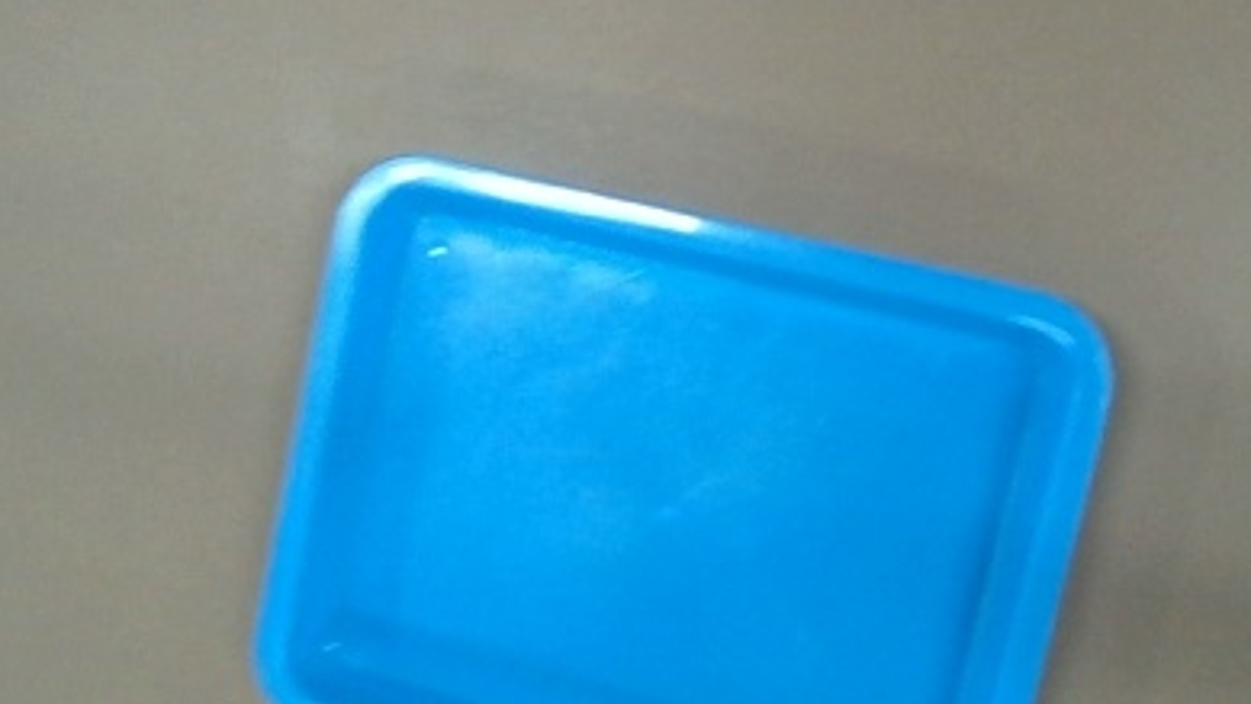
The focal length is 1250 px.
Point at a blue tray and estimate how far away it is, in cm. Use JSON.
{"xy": [680, 528], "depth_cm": 55.6}
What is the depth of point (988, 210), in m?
0.529
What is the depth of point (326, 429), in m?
0.555
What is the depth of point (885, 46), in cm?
53.3
